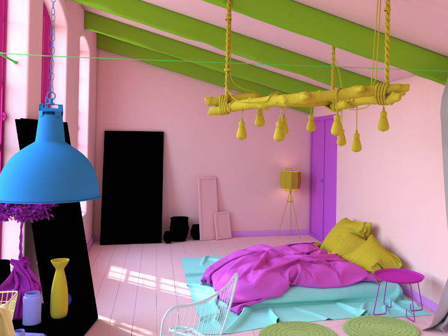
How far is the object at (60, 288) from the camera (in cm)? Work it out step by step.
Edges: (60, 257), (58, 318)
Real span ≈ 41.2 cm
Span in the image = sqrt((60 - 58)^2 + (318 - 257)^2) = 61 px
Focal length ≈ 500 px
Distance from the camera = focal length * real span / span in the image = 500 * 41.2 / 61 = 337.7 cm
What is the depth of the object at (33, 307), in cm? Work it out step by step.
Edges: (32, 290), (31, 325)
Real span ≈ 23.1 cm
Span in the image = sqrt((32 - 31)^2 + (325 - 290)^2) = 35 px
Distance from the camera = focal length * real span / span in the image = 500 * 23.1 / 35 = 330.0 cm
